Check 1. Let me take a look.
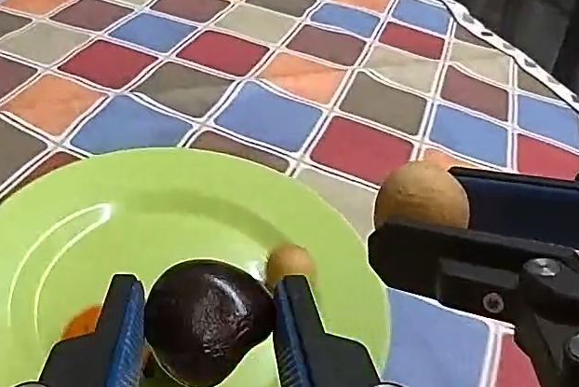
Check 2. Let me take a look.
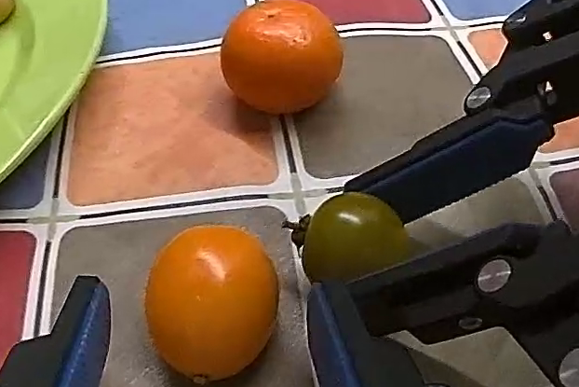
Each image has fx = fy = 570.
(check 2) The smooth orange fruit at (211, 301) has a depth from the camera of 4.8 inches.
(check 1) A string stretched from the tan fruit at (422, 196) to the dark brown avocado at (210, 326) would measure 2.6 inches.
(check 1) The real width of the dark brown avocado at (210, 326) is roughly 1.1 inches.
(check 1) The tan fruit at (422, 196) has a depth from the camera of 5.6 inches.
